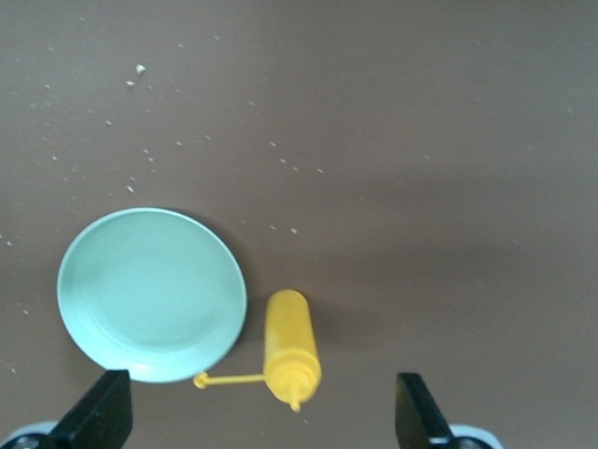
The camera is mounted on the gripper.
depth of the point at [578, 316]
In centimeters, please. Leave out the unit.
54.0
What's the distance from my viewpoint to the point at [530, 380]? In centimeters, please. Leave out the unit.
55.8
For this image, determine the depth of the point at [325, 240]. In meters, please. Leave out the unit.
0.501
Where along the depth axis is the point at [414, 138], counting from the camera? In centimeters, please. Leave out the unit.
48.0
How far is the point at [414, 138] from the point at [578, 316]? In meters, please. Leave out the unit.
0.300
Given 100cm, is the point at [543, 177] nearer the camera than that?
Yes
